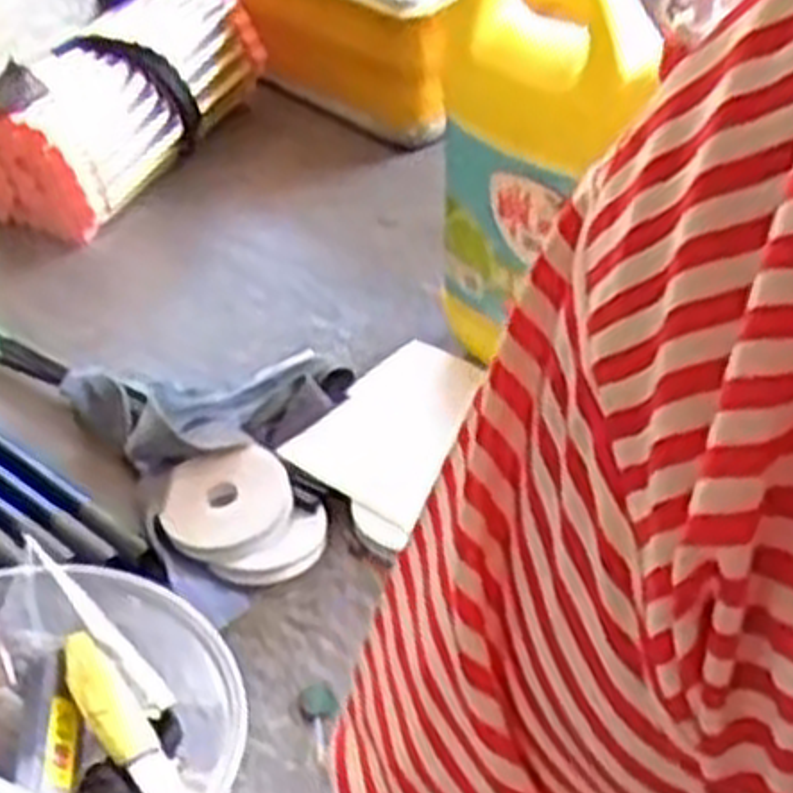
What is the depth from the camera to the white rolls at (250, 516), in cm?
71.9
